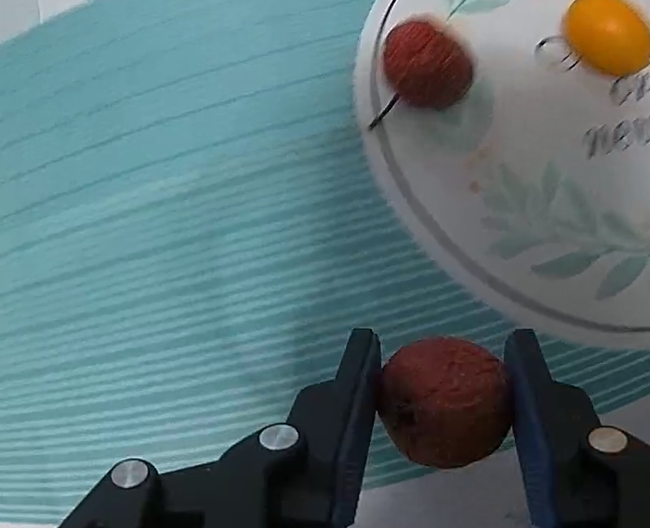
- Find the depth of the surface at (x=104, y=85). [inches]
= 7.6
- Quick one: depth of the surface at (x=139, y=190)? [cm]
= 18.0
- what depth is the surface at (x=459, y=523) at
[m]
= 0.142
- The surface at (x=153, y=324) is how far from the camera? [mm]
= 169
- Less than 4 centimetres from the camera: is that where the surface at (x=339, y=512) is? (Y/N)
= N
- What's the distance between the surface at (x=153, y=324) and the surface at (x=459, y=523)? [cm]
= 12.1
